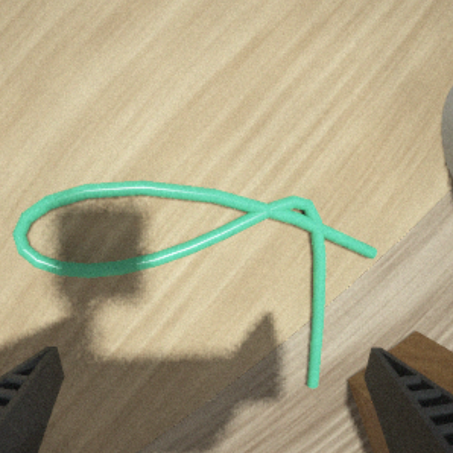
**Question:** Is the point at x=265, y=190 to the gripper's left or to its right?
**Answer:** right

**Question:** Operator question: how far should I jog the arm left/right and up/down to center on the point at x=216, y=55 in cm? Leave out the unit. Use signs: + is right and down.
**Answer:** [+0.1, -9.3]

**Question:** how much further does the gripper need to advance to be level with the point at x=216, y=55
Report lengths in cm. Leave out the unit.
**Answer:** 9.7

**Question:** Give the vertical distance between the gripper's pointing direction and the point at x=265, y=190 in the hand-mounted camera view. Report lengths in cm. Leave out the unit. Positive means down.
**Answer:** -3.0

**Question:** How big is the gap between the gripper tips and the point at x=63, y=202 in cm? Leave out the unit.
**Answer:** 9.6

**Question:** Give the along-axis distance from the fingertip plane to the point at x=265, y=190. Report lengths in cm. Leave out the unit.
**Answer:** 9.2

